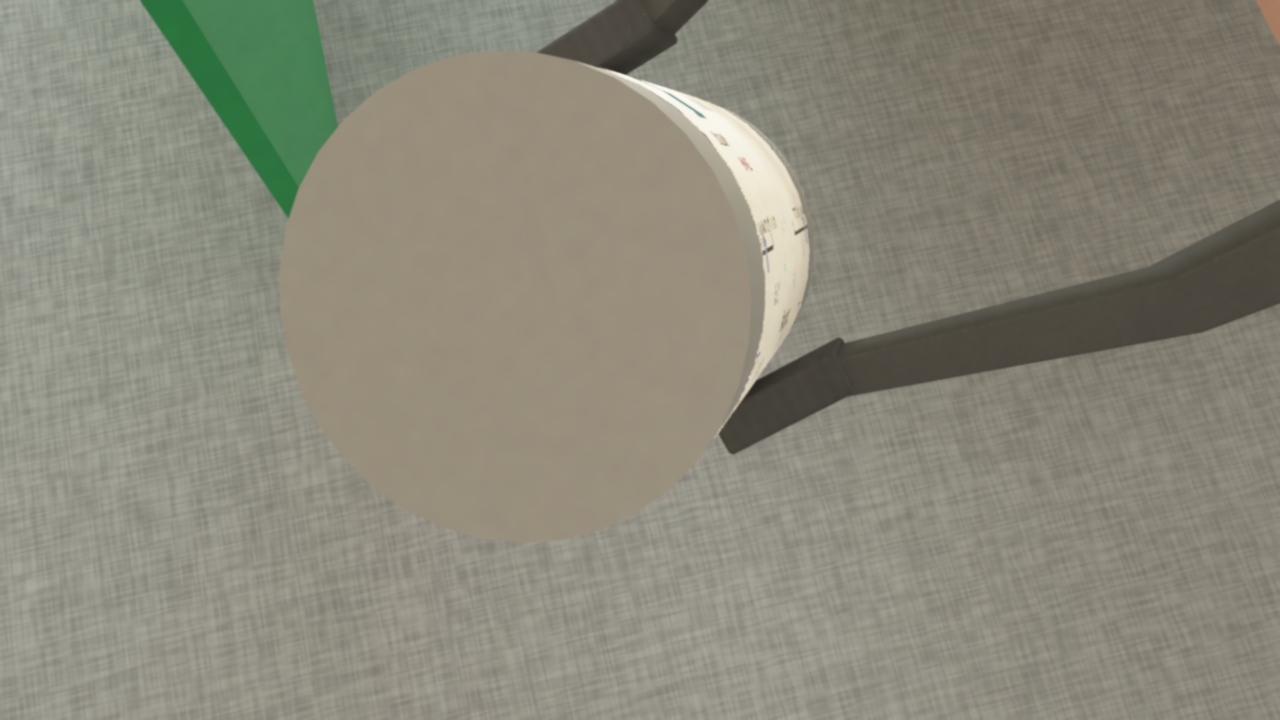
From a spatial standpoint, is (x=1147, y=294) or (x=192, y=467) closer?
(x=1147, y=294)

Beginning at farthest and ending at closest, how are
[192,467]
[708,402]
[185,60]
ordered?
[192,467], [185,60], [708,402]

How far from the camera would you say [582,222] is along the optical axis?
5.81 inches

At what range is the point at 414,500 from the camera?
0.519ft

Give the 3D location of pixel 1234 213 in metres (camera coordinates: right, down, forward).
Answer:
(0.560, -0.138, 1.143)

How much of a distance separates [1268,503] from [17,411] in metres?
1.110

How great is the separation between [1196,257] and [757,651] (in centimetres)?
86.8

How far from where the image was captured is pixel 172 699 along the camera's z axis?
1012 millimetres

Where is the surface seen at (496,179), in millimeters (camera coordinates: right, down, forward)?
(-18, -22, 149)

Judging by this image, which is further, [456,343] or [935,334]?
[935,334]

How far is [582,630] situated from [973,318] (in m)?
0.860

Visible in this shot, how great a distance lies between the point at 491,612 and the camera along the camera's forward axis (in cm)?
103.4

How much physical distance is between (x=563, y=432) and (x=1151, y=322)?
101 mm

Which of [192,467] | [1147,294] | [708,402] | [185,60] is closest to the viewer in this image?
[708,402]

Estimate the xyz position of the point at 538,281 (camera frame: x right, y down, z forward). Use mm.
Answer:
(-13, -10, 150)

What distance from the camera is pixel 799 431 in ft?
3.545

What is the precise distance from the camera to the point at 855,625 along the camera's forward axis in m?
1.030

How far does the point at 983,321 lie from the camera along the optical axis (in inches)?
7.96

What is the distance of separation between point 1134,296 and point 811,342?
916mm

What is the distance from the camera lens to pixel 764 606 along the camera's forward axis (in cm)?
103.5

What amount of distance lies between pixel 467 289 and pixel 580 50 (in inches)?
2.76

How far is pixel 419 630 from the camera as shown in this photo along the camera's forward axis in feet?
3.376

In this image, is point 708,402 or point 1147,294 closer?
point 708,402
